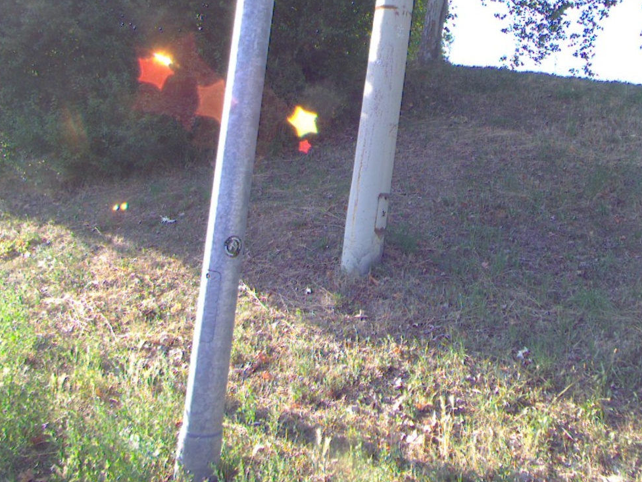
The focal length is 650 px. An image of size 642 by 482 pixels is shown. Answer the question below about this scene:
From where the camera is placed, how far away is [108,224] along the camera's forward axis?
7519 millimetres

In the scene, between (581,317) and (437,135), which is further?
(437,135)

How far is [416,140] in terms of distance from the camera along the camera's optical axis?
9755mm

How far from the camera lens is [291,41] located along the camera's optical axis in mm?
9927

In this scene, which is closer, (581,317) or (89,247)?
(581,317)

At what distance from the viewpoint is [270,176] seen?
28.6 feet

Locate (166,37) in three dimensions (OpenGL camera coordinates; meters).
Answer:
(-2.23, 2.85, -9.64)

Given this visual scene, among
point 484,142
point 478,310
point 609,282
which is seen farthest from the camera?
point 484,142

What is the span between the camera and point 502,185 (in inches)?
302

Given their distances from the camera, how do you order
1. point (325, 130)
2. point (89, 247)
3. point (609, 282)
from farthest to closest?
point (325, 130) → point (89, 247) → point (609, 282)

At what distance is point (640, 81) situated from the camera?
12.3 meters

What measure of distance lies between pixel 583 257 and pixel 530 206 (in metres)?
1.24

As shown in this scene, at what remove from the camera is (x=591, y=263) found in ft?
18.8

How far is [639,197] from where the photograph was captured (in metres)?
6.97

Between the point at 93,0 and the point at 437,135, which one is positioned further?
the point at 437,135

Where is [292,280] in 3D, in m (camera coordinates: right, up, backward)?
(-0.23, -0.32, -5.75)

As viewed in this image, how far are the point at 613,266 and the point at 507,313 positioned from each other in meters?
1.41

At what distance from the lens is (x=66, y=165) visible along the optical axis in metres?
8.51

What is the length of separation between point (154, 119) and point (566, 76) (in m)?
8.56

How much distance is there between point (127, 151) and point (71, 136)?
0.69 m

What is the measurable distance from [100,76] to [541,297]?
7.15 metres

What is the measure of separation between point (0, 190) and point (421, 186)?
5832 millimetres

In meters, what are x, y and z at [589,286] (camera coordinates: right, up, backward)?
(2.27, -0.38, -5.30)
